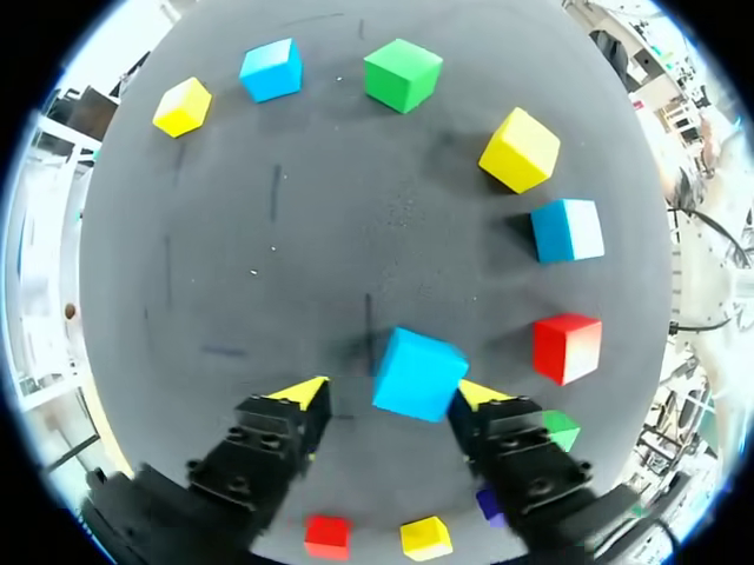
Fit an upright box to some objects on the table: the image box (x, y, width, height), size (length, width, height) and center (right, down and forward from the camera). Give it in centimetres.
- yellow cube: [478, 107, 83, 86], [3.5, 3.2, 3.2], [7.2, -6.8, 10.2] cm
- red cube: [534, 314, 68, 72], [3.4, 3.2, 3.0], [10.3, 3.4, 10.5] cm

